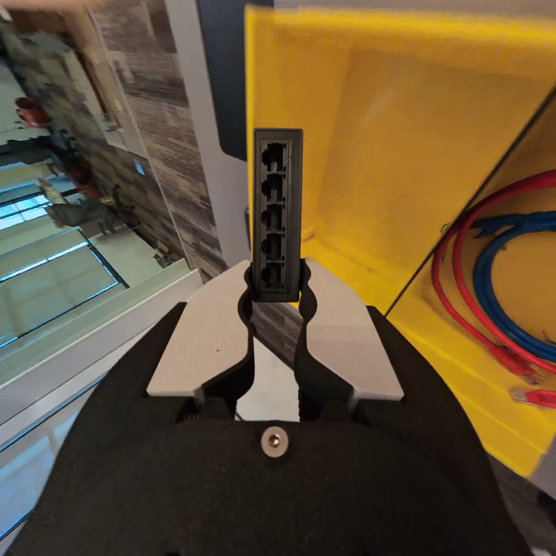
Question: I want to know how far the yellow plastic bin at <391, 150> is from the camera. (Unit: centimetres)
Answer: 20.5 centimetres.

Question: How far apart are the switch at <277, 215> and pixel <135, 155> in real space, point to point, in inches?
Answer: 125.4 inches.

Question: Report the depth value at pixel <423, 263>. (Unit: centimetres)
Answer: 23.9 centimetres.

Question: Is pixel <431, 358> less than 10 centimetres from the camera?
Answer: No.

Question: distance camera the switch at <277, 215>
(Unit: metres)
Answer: 0.118 metres.

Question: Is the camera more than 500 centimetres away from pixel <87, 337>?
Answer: No.

